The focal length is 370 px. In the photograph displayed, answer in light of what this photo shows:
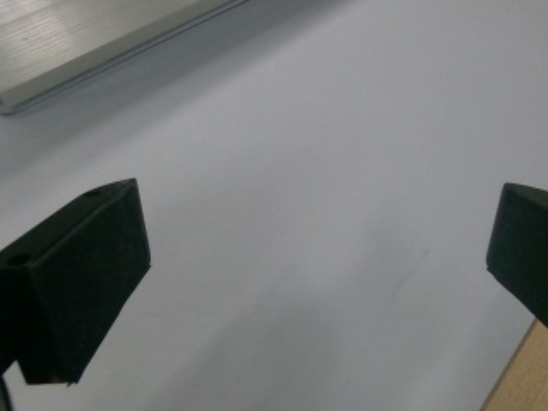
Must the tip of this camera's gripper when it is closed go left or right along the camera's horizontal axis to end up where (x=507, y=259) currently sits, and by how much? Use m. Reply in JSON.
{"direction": "right", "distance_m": 0.041}

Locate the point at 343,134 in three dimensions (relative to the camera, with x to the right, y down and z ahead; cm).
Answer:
(3.6, -3.7, 19.2)

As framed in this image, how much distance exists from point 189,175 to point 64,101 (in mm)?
96

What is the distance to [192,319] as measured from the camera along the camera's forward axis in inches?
5.53

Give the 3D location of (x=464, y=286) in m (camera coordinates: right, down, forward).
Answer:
(0.075, 0.032, 0.142)

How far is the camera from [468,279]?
0.144 m

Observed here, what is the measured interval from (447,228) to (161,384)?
0.128 metres

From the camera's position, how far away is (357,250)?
15.4 centimetres

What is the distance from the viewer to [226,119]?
20.2cm

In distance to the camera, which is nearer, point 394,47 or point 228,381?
point 228,381

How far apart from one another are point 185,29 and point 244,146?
0.114 meters

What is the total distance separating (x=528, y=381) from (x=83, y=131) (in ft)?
0.745

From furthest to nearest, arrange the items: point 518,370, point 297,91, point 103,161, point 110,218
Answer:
1. point 297,91
2. point 103,161
3. point 518,370
4. point 110,218

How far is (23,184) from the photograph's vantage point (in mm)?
183

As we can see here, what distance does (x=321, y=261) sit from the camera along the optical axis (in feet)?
0.498

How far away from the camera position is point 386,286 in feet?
0.472

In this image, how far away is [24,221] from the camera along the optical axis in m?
0.170

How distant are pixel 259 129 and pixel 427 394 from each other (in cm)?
14.1

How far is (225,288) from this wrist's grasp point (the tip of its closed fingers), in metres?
0.059

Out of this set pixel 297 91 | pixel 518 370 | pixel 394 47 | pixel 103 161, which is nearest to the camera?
pixel 518 370

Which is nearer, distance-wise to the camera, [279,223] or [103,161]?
[279,223]

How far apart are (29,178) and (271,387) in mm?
150

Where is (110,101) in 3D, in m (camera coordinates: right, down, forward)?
(-0.092, -0.059, 0.214)

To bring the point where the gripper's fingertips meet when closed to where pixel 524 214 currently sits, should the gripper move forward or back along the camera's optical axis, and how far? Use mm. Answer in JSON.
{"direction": "back", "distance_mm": 31}

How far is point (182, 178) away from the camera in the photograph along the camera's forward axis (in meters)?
0.180

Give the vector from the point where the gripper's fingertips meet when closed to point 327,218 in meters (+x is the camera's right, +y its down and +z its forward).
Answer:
(0.008, 0.004, 0.053)
